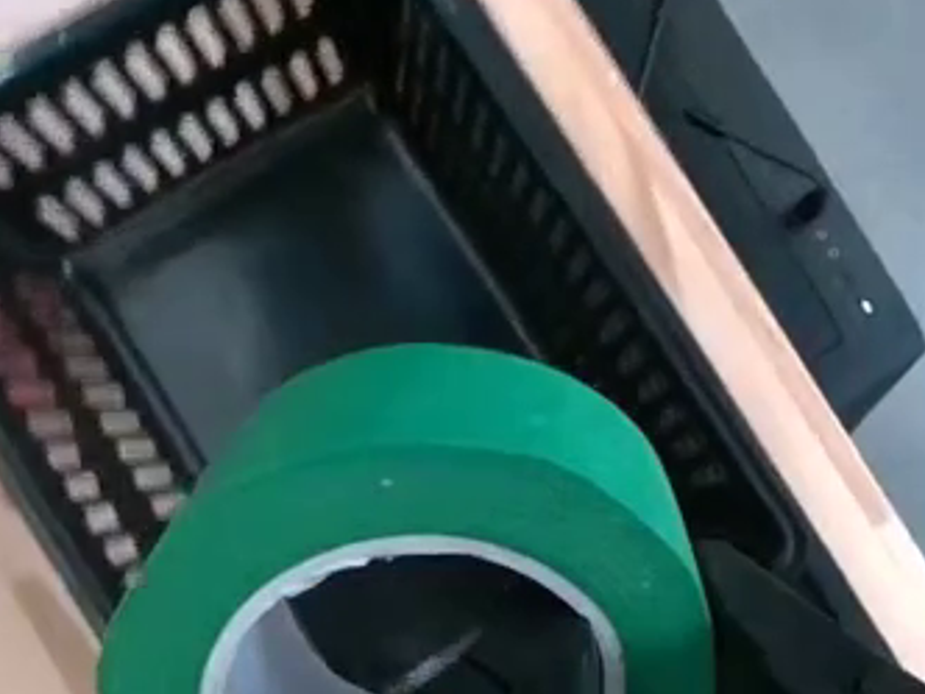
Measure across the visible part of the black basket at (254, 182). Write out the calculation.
True size ≈ 11.6 cm
Edge pixels: (33, 527), (592, 185)
Size in the image = √((592 - 33)² + (527 - 185)²) = 655 px
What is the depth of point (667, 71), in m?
0.60
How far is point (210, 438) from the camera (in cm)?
20.6
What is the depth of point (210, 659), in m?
0.09
